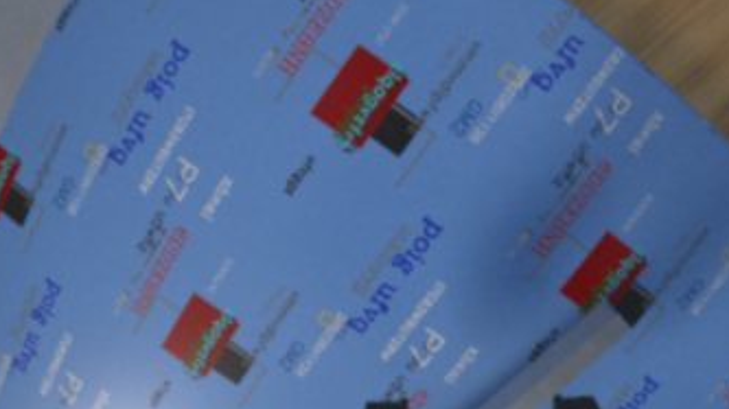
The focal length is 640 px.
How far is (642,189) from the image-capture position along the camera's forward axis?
0.119 meters

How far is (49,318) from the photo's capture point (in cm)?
13.6

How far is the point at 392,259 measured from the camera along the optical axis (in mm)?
126

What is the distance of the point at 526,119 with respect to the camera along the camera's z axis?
11.8 centimetres

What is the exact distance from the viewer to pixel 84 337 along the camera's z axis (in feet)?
0.446

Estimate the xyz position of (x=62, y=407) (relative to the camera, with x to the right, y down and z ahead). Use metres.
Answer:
(-0.075, 0.049, 0.141)

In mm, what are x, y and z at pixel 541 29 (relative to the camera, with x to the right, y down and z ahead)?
(33, -33, 114)

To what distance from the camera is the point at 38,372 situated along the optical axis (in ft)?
0.457

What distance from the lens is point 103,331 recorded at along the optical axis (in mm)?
135

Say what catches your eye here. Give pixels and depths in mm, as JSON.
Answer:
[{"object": "book", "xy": [392, 228], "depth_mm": 125}]

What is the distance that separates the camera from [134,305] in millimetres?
133
